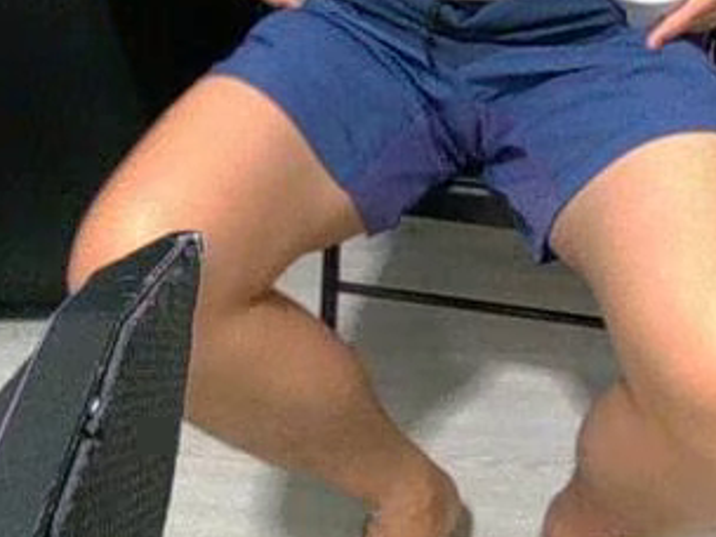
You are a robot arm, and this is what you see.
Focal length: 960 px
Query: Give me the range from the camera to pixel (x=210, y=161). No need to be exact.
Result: Approximately 67 centimetres.
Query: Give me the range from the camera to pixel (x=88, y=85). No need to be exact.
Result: Approximately 103 centimetres.
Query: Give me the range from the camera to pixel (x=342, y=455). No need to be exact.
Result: Approximately 80 centimetres.
